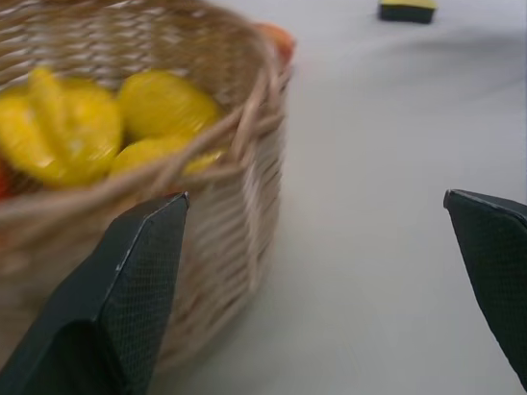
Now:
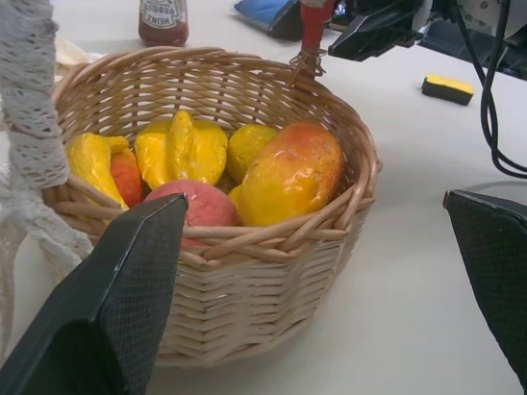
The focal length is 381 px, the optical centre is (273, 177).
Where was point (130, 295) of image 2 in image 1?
on the gripper
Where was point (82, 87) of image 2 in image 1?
out of view
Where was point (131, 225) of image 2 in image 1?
on the gripper
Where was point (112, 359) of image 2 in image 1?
on the gripper
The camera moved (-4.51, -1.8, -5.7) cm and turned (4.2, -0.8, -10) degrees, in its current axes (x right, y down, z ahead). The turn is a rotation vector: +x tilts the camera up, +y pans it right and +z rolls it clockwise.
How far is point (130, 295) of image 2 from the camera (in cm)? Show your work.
In image 1: it moves with the camera, so can't triangulate
Depth by eye: about 6.5 cm
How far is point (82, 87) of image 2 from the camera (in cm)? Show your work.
In image 1: out of view, so can't triangulate
Depth by eye: about 23.3 cm
